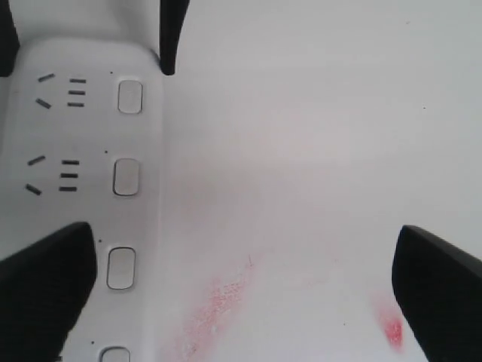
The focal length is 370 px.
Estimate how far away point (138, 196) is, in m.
0.180
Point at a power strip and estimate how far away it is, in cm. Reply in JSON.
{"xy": [80, 150], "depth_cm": 17.9}
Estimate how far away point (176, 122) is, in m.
0.221
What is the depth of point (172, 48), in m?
0.187
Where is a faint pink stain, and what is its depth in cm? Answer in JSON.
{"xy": [209, 320], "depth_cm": 19.8}
